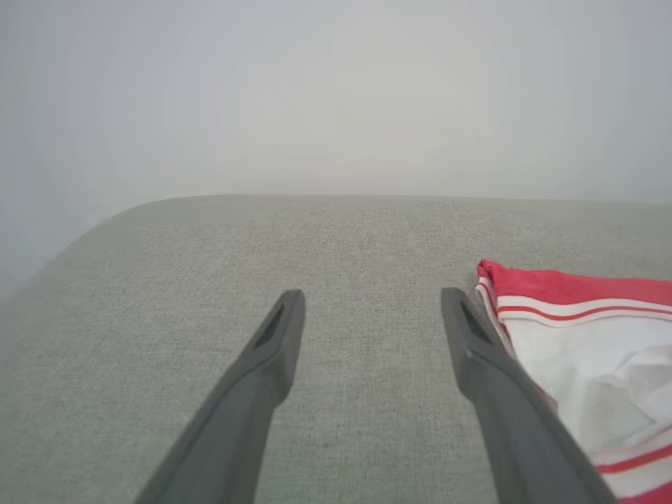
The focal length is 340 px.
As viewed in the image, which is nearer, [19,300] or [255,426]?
[255,426]

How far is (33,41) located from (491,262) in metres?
0.700

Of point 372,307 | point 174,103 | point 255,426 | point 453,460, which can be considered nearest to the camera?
point 255,426

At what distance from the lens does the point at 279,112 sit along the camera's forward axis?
553 mm

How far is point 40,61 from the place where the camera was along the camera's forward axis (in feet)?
1.774

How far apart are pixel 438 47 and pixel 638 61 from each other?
0.302m

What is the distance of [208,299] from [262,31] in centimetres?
40.7

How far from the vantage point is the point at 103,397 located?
0.215m

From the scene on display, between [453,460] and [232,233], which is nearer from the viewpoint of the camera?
[453,460]

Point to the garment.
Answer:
(666, 349)

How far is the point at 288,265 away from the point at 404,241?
10.5cm

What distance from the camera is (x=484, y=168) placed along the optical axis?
0.564 meters

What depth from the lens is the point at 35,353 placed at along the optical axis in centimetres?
25.4

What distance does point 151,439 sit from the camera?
0.621 ft

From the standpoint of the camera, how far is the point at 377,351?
0.214 metres

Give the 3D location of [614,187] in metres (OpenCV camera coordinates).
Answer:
(0.498, -0.116, 0.553)

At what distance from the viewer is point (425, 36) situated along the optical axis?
46.1 centimetres

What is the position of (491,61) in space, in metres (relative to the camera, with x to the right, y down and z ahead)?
(0.225, -0.280, 0.470)
